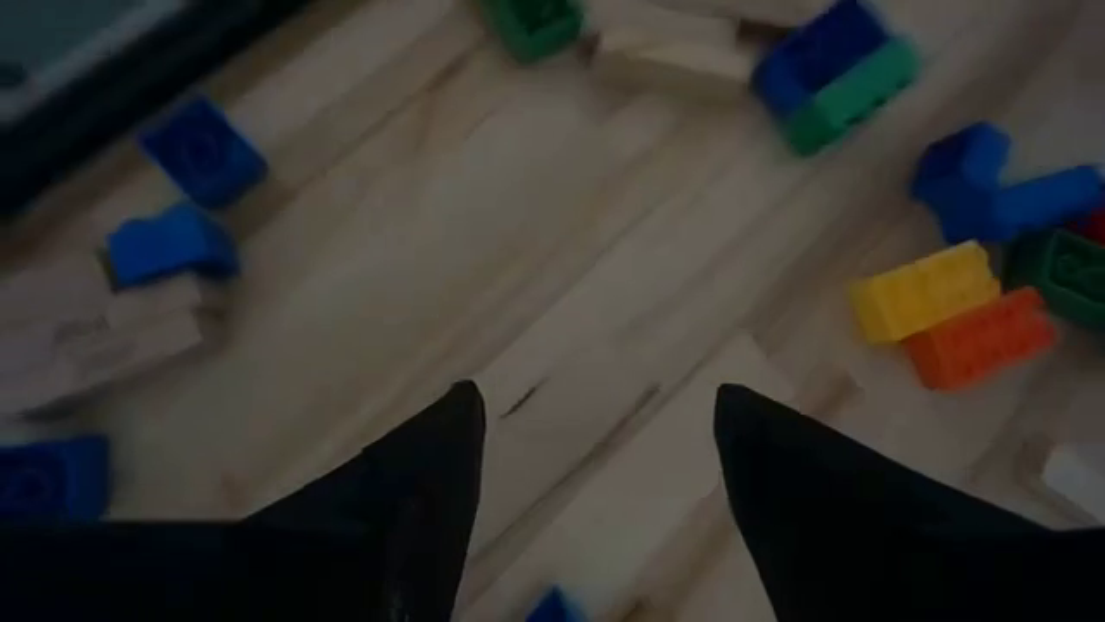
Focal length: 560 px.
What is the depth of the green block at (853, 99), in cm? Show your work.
Physical span ≈ 2.3 cm
Endpoints: (837, 78), (866, 116)
Span in the image = sqrt((866 - 837)^2 + (116 - 78)^2) = 48 px
Distance from the camera = focal length * physical span / span in the image = 560 * 2.3 / 48 = 26.8 cm
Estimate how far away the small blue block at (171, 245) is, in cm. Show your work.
Physical span ≈ 2.4 cm
Endpoints: (169, 210), (174, 272)
Span in the image = sqrt((174 - 169)^2 + (272 - 210)^2) = 62 px
Distance from the camera = focal length * physical span / span in the image = 560 * 2.4 / 62 = 21.7 cm
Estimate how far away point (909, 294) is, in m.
0.266
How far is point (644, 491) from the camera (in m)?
0.255
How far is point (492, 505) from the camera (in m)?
0.244
